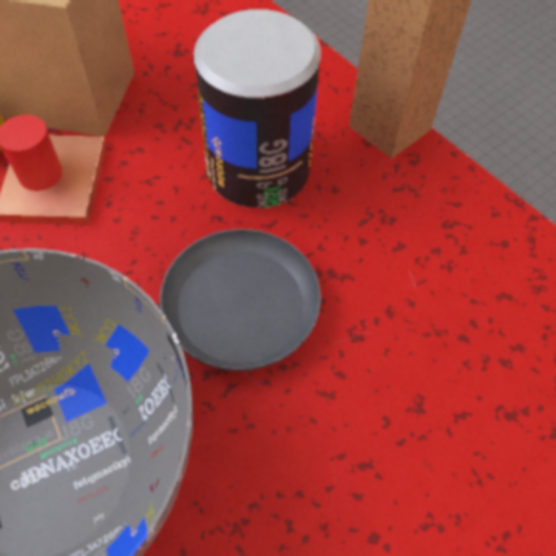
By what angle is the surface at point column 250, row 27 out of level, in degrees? 0
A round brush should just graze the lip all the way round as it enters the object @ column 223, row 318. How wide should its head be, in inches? 3.8
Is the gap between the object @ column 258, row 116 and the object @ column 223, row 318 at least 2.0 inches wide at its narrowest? No
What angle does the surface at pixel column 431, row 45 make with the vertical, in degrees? 0
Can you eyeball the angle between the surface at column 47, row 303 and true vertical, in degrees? 25
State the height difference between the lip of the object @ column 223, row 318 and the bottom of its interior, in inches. 0.5
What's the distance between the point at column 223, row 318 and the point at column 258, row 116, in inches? 4.9
